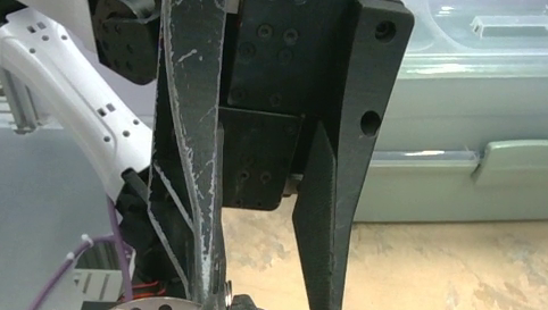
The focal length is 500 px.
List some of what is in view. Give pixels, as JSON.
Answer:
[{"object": "small split ring", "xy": [227, 291]}]

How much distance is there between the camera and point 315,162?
0.20 m

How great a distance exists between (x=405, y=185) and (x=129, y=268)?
319mm

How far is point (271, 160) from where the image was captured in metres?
0.21

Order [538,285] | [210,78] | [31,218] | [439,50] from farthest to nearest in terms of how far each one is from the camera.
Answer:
1. [31,218]
2. [538,285]
3. [439,50]
4. [210,78]

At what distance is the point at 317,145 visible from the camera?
0.20 meters

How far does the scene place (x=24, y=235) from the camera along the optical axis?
564 millimetres

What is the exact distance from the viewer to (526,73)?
0.50 meters

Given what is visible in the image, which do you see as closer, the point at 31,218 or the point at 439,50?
the point at 439,50

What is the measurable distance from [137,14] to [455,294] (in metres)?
0.43

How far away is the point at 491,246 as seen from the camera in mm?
589

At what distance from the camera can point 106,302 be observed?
19.51 inches

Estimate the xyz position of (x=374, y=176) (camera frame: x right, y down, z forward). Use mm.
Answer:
(107, 24, 542)

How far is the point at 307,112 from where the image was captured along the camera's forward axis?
206 millimetres

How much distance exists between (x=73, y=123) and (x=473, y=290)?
44.9cm

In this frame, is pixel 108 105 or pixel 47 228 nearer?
pixel 108 105

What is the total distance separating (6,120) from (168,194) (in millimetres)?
659

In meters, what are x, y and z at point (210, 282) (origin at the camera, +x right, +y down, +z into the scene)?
(-0.021, 0.042, 0.158)
